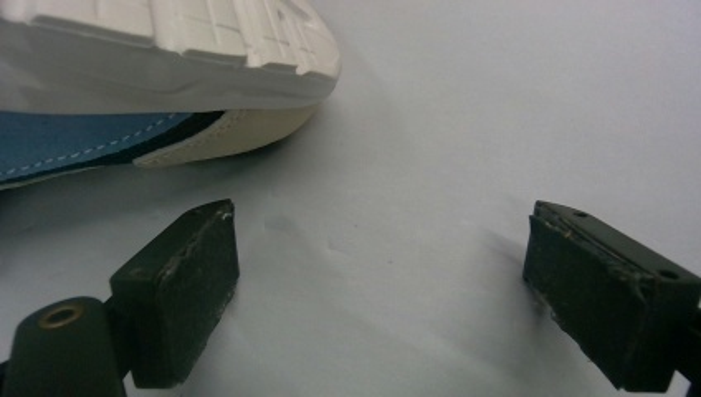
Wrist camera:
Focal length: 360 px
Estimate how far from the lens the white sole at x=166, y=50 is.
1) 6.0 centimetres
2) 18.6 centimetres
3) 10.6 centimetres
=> 1) 6.0 centimetres
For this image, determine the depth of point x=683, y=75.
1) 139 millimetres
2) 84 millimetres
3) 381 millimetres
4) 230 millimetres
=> 1) 139 millimetres
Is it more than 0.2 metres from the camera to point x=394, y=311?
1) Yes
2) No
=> 2) No
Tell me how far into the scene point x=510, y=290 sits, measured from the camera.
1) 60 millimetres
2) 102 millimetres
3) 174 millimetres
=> 2) 102 millimetres
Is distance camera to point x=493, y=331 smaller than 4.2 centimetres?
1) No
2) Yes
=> 1) No
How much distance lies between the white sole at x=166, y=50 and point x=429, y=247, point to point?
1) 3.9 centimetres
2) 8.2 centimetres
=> 2) 8.2 centimetres
